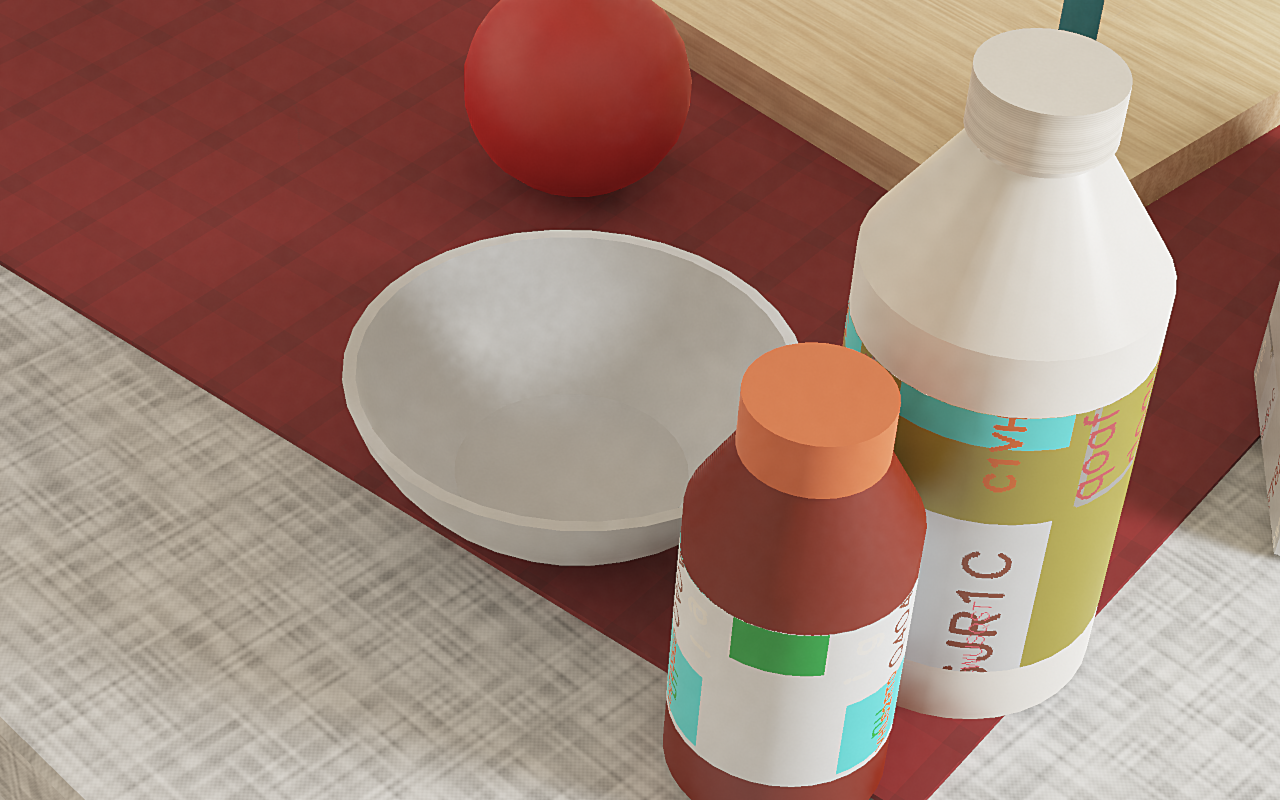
- Not the pixel distance, the real one: how far is the bottle near (1015,366) from the bowl near (556,388)? In centimetres, please. Just the number.
= 16.3
- Not the pixel distance, the real one: how far is the surface at (313,575) from the surface at (951,594)? In centimetres, please. Just the number.
= 14.7
- Not the pixel distance, the real one: how far is the surface at (856,149) from the surface at (838,31)? In centimetres, please. Just the number.
= 5.0
- Not the pixel distance, the real one: how far is the surface at (706,455) from the surface at (487,26)? In centimetres, please. Just the number.
= 14.1
- From the camera, how far is the bottle near (1015,366)? In centimetres, please. Just the number.
= 46.0
- Could you estimate how far the bowl near (556,388) is from the camera? In centimetres, please. Just the number.
= 59.4
- does the surface at (44,61) sit closer to the lens than the surface at (313,575) does
= Nope
- camera to the surface at (487,26) distance pls
In centimetres, please. Just the number.
= 64.0
